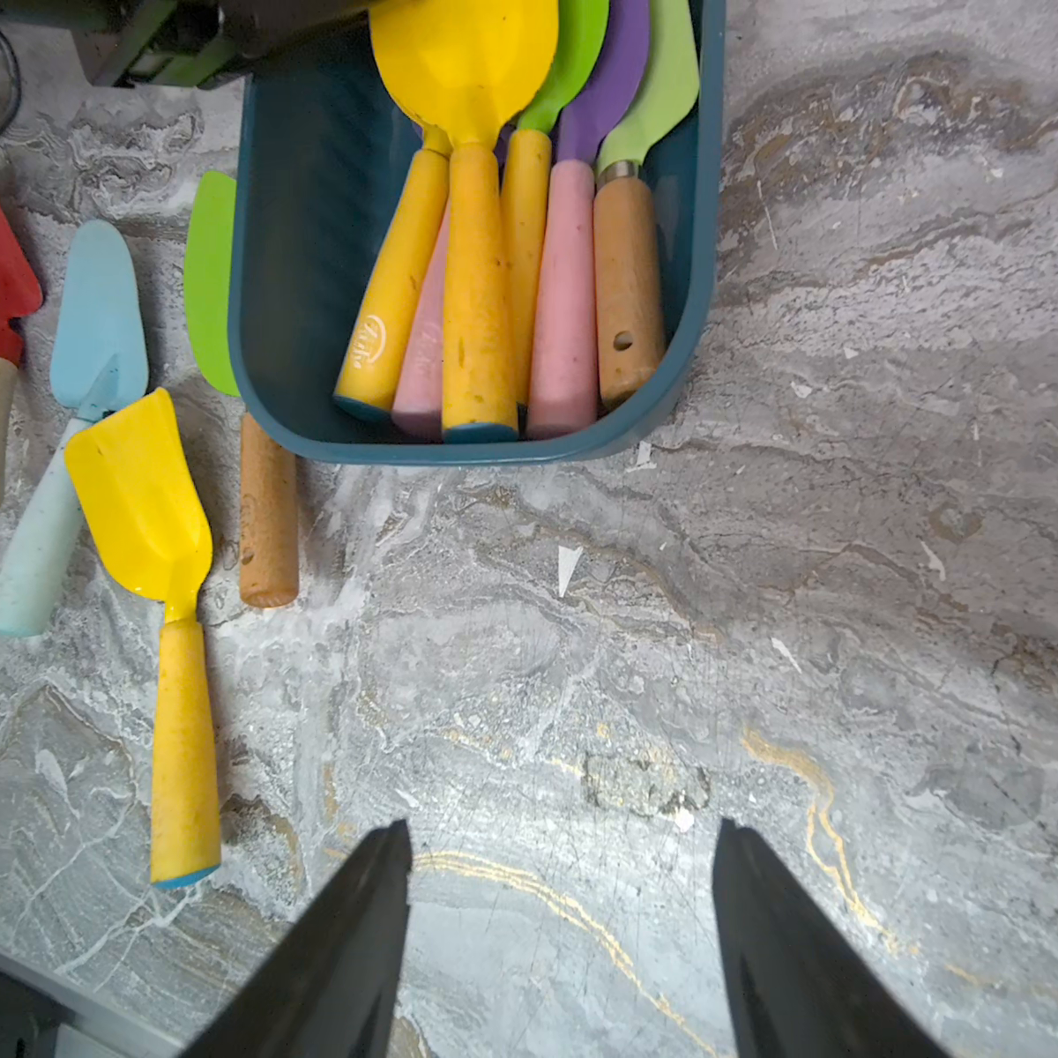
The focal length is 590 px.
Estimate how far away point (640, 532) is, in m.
0.22
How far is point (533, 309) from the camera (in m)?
0.20
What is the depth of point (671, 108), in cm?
21.3
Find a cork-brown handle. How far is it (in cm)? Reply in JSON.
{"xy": [627, 244], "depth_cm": 19.8}
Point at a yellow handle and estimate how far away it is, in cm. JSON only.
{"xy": [185, 769], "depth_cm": 25.2}
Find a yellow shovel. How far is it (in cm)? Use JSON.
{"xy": [127, 465], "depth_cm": 28.0}
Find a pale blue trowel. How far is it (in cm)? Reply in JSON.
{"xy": [98, 376], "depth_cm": 30.8}
